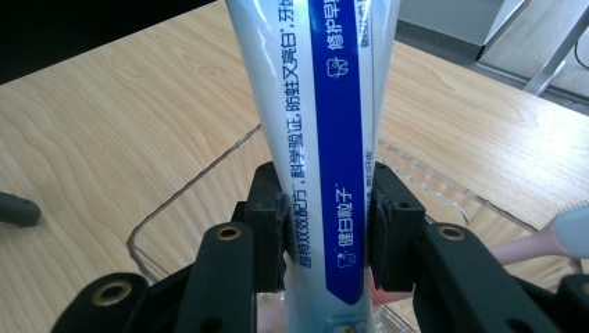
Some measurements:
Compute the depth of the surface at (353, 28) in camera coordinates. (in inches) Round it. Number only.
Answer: 3
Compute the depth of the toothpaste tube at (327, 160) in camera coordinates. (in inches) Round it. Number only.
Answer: 3
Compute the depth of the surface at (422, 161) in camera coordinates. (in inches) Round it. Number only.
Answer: 10
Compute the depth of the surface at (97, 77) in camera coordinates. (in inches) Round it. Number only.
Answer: 14
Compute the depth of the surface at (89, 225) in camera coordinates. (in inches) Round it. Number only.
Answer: 9
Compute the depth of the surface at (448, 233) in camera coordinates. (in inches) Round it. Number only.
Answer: 3
